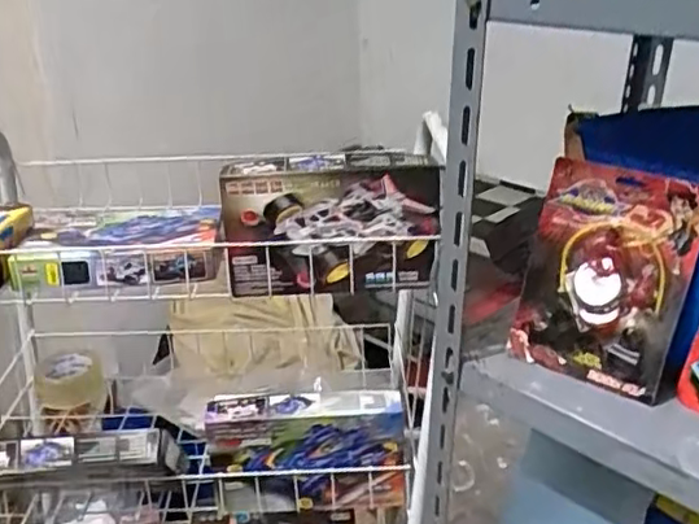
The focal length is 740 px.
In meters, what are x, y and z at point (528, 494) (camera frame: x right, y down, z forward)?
(0.233, 0.303, 0.971)

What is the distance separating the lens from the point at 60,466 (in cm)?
85.2

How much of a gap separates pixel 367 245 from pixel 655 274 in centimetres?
29.4

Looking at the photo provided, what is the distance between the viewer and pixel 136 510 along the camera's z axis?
3.732ft

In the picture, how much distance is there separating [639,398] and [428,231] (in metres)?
0.267

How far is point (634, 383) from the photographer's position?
0.706m

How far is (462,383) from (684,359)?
21.6 centimetres

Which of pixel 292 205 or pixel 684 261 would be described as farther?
pixel 292 205

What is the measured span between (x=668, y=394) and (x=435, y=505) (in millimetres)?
315

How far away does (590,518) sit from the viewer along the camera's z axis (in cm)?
91.9

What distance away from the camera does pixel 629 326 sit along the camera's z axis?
71.1 cm

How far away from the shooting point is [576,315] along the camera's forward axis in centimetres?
73.5

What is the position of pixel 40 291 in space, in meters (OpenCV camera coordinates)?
(-0.360, 0.034, 0.866)

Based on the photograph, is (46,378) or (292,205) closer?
(292,205)

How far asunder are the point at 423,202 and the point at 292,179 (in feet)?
0.468

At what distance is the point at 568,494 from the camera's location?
93.5cm

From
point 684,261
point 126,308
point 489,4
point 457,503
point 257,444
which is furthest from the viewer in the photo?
point 457,503

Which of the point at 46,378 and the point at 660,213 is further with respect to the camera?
the point at 46,378

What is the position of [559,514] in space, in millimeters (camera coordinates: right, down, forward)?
(265, 318, 941)

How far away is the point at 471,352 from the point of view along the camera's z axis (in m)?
0.785

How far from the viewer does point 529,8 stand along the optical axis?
0.612 m

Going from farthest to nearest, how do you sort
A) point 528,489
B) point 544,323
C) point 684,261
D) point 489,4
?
1. point 528,489
2. point 544,323
3. point 684,261
4. point 489,4

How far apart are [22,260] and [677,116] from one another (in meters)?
0.713
